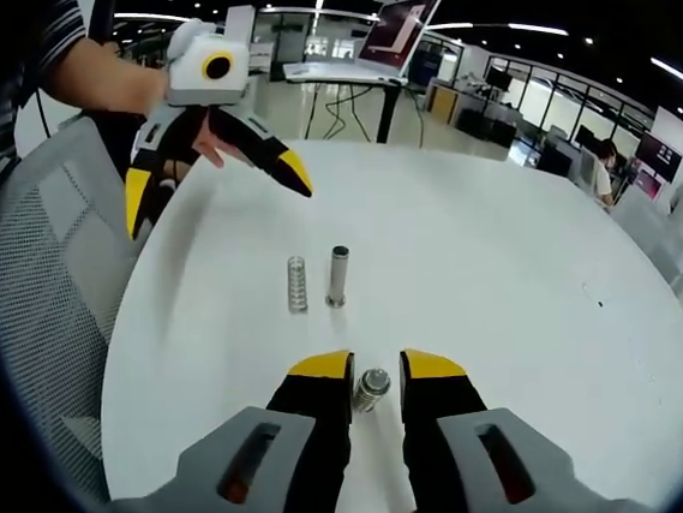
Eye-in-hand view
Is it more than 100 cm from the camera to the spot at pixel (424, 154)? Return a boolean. False
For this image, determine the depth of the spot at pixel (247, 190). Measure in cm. About 33.5 cm.
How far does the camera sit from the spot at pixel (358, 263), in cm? About 25.2 cm.
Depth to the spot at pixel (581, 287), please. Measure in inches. About 9.8 in.
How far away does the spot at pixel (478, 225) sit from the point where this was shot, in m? About 0.330 m.
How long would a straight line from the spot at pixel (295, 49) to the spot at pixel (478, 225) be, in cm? About 557.7 cm.
